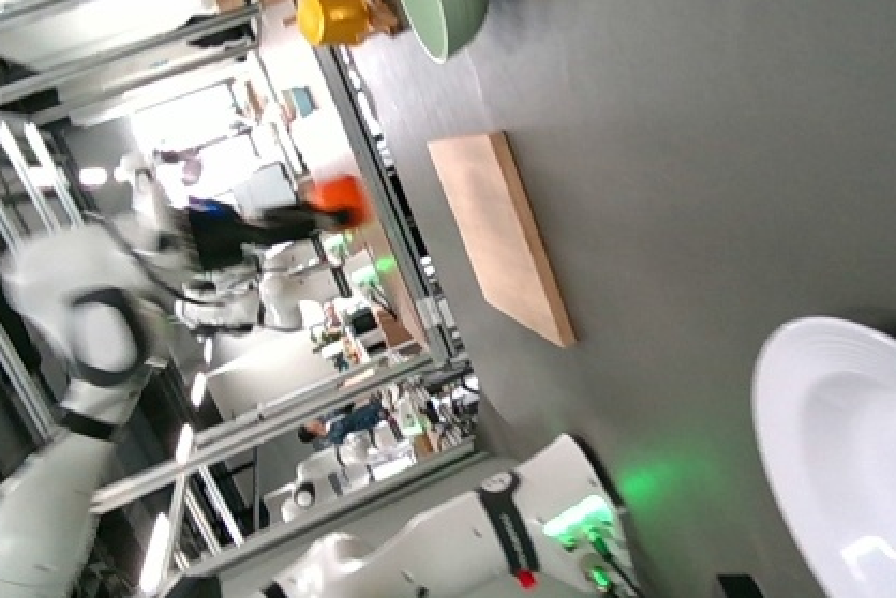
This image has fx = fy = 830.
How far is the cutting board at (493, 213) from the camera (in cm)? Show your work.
Physical size ≈ 23.7 cm
Opposite edges: (465, 135), (535, 331)
Apparent size = √((535 − 465)² + (331 − 135)²) = 208 px
Distance = focal length × physical size / apparent size = 830 × 23.7 / 208 = 94.6 cm
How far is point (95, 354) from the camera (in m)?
0.65
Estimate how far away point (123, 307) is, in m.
0.64
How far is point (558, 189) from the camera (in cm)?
74.1
